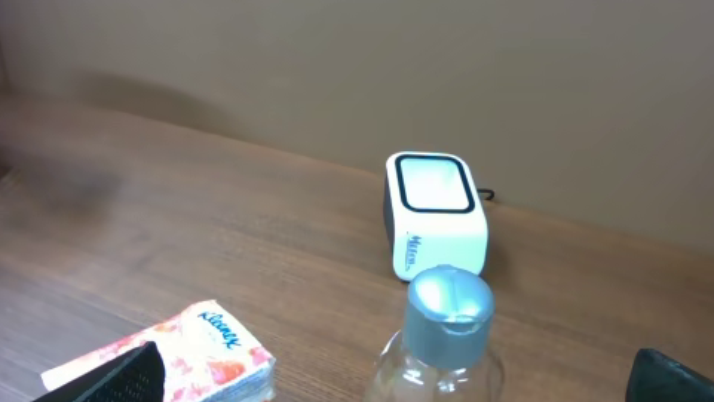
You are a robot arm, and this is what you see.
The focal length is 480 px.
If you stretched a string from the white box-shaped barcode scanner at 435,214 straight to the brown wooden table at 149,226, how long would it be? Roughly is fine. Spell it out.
thirty centimetres
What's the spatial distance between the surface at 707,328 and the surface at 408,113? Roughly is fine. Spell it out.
forty-one centimetres
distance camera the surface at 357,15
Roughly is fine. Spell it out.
sixty-two centimetres
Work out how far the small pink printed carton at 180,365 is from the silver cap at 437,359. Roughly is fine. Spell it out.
eleven centimetres
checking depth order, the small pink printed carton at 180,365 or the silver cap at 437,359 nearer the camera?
the silver cap
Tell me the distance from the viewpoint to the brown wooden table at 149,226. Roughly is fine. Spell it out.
fifty-two centimetres
